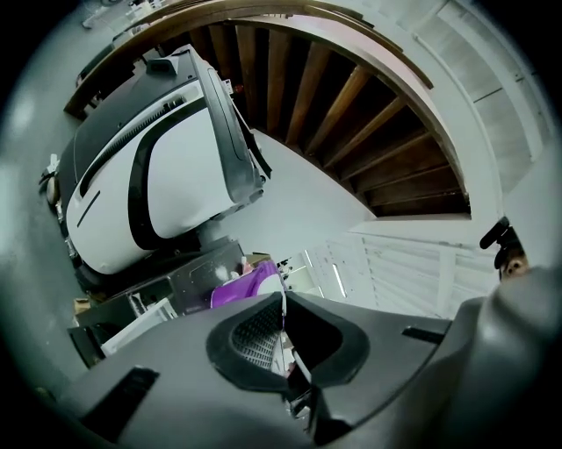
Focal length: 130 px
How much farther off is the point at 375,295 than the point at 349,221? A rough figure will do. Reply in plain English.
1.0 meters.
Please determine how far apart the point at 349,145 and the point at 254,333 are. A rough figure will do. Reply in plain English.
About 1.5 meters.
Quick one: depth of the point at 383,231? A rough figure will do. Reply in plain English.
Estimated at 1.6 meters.
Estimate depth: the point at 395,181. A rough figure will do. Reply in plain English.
Its depth is about 1.0 meters.
